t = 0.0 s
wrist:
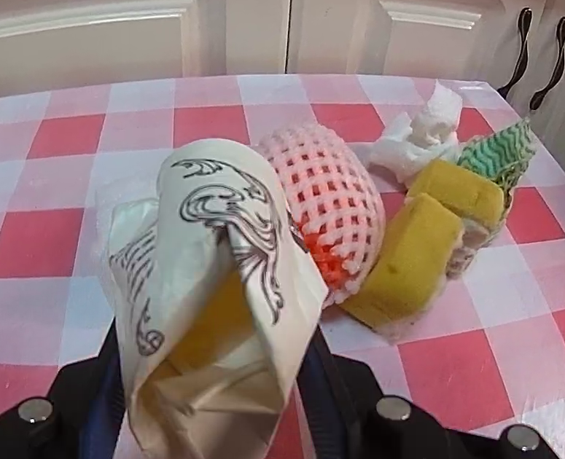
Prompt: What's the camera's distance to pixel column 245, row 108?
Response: 35.5 centimetres.

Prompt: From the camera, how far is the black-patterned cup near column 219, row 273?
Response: 7.6 centimetres.

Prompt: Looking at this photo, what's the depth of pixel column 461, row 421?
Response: 19.6 centimetres.

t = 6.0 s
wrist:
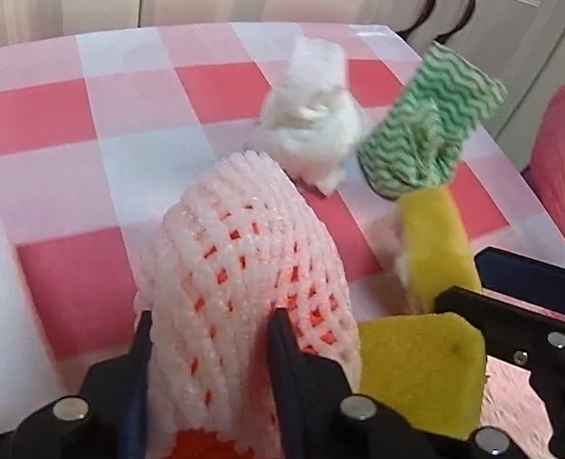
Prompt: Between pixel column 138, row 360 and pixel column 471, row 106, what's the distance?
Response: 19.3 centimetres.

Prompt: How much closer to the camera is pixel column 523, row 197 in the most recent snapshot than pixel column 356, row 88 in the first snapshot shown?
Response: 10.4 centimetres.

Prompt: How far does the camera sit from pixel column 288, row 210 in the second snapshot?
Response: 14.3 centimetres.

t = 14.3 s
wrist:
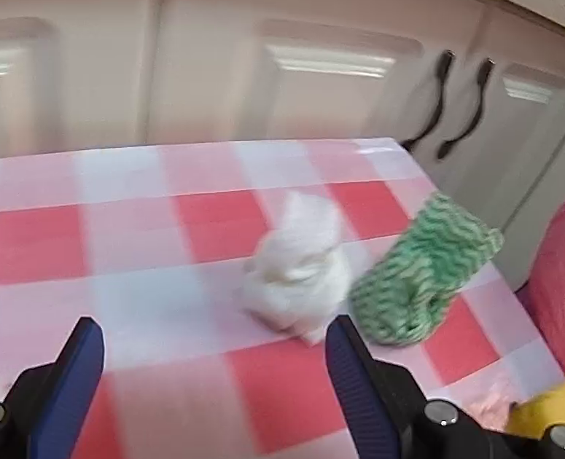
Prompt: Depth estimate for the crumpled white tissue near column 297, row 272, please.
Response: 19.9 centimetres.

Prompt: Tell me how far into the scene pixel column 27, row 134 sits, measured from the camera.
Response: 27.4 centimetres.

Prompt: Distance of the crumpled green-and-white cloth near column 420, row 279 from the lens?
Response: 20.8 centimetres.

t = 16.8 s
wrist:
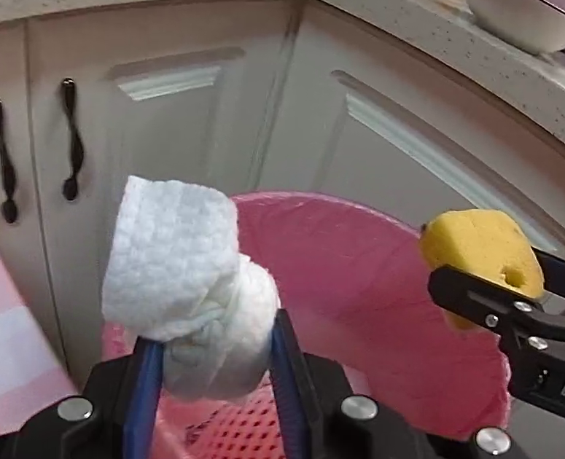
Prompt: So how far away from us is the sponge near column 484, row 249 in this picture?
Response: 19.3 centimetres.

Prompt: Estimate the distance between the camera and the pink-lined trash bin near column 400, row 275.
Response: 33.7 centimetres.

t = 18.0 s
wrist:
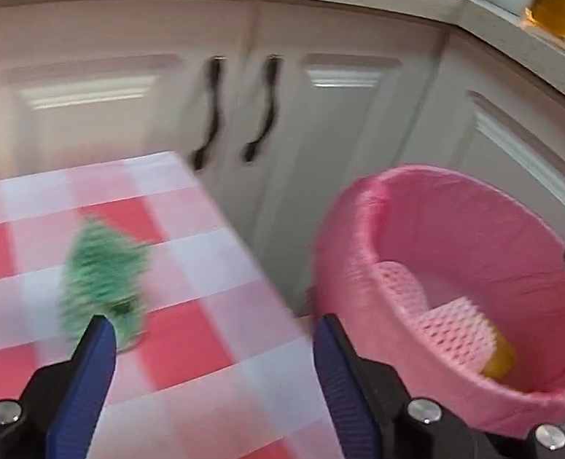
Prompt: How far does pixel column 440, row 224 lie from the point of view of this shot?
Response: 41.6 centimetres.

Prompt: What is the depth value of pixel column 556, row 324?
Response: 34.6 centimetres.

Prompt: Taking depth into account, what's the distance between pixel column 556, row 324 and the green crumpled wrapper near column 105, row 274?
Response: 36.8 centimetres.

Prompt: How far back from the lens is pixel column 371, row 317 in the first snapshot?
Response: 20.9 centimetres.

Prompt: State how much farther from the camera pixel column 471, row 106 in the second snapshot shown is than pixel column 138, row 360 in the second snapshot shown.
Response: 11.2 centimetres.

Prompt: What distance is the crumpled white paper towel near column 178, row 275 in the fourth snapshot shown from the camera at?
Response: 8.9 centimetres.

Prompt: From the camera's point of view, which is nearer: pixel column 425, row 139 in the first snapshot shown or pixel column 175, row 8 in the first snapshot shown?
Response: Pixel column 425, row 139 in the first snapshot shown.

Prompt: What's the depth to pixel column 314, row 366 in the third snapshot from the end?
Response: 22.1 centimetres.

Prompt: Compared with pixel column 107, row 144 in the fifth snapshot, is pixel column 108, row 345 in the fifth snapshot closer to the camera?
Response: Yep.

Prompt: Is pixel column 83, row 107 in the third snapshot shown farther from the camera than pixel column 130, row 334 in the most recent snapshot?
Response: Yep.

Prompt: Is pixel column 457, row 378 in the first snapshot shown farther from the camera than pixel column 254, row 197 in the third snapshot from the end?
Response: Nope.

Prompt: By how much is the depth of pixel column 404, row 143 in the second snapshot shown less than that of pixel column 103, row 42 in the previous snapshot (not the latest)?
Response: 10.3 centimetres.

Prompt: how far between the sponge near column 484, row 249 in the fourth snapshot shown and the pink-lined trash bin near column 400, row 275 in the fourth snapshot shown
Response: 14.6 centimetres.

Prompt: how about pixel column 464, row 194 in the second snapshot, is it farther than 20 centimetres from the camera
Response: Yep.

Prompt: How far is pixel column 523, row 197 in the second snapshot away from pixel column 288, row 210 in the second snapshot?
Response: 22.7 centimetres.

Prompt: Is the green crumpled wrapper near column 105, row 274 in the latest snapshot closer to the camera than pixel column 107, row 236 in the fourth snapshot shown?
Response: Yep.

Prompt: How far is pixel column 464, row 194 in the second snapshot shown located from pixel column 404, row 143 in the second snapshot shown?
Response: 7.7 centimetres.

